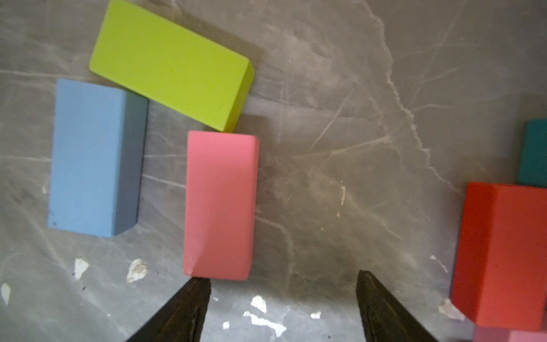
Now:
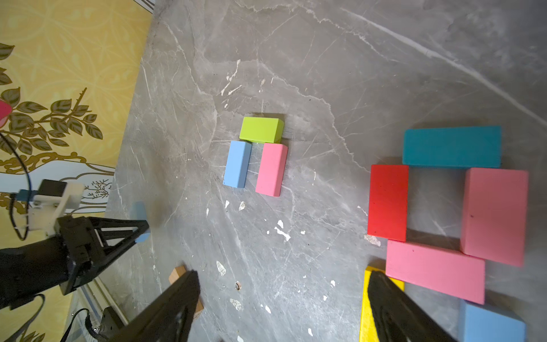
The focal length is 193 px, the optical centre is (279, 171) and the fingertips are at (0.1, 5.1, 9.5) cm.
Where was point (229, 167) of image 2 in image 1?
[69, 171]
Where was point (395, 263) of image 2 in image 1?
out of view
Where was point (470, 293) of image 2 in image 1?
out of view
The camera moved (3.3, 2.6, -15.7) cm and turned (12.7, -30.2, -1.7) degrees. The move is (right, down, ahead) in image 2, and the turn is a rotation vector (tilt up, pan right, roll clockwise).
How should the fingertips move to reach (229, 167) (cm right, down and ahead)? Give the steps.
In image 1: (69, 171)
Lens distortion: small
Without the rotation = (69, 171) rotated by (-12.7, 30.2, 1.7) degrees = (217, 206)
Disparity in y = 206 - 167 = 39 px
Pixels from centre = 206 - 171 = 35 px
Depth = (focal length × move down - pixels from centre × move ahead) / disparity = (193 × 2.6 - 35 × (-15.7)) / 39 = (501.8 - (-549.5)) / 39 = 1051.3 / 39 = 27.0 cm
Right of the camera = (x - centre x) × depth / focal length = (229 - 279) × 27.0 / 193 = -7.0 cm
Down from the camera = (y - centre y) × depth / focal length = (167 - 171) × 27.0 / 193 = -0.6 cm
From the fingertips = (right, down, depth) - fingertips = (-7.0, -0.6, 27.0) - (0.1, 5.1, 9.5) = (-7.1, -5.7, 17.5) cm
Between the fingers? no
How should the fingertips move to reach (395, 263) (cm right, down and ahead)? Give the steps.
In image 1: out of view, so can't triangulate
Estimated depth ≈ 15.9 cm
Right of the camera ≈ 9.6 cm
Down from the camera ≈ 7.0 cm
From the fingertips = (right, down, depth) - fingertips = (9.6, 7.0, 15.9) - (0.1, 5.1, 9.5) = (9.5, 1.9, 6.4) cm
Between the fingers? no
